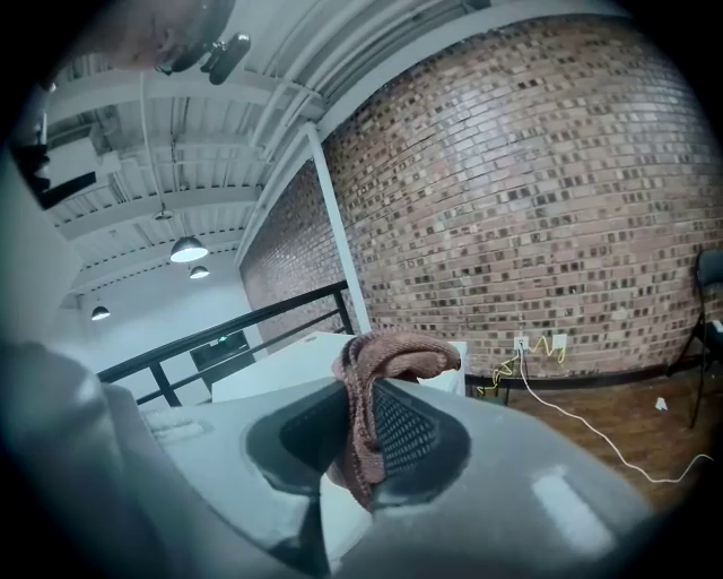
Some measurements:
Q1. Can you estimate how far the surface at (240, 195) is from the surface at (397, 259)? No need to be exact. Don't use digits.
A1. Two hundred seventy-four centimetres

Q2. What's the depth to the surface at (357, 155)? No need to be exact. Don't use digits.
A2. One hundred fifteen centimetres

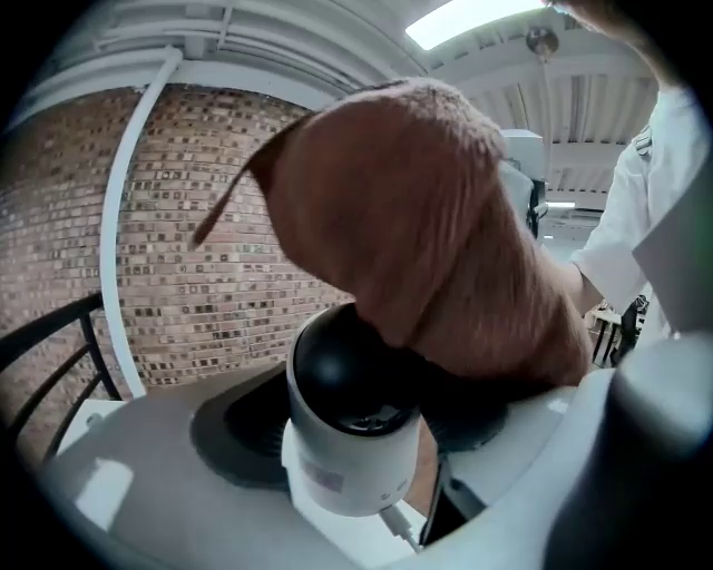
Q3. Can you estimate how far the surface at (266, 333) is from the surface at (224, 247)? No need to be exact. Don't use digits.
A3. Sixty-two centimetres

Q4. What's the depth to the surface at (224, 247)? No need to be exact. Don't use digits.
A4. Eighty-three centimetres

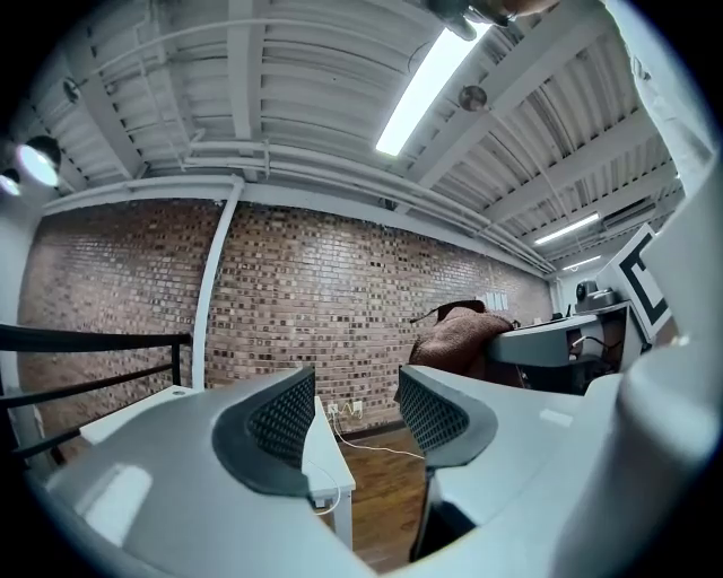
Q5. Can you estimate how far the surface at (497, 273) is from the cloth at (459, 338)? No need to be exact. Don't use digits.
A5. Three hundred sixty-three centimetres

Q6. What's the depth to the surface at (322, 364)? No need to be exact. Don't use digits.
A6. One hundred forty-two centimetres

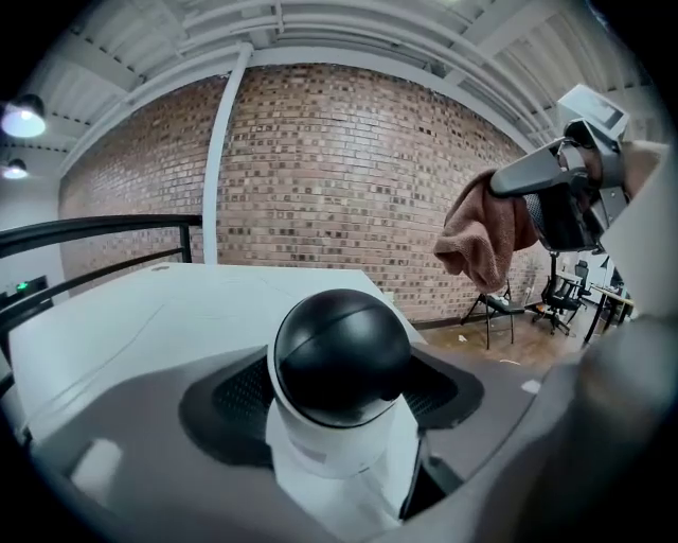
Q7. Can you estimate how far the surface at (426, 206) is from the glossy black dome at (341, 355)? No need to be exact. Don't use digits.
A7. One hundred thirty-nine centimetres

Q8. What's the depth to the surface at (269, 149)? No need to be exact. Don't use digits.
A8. Ninety-four centimetres

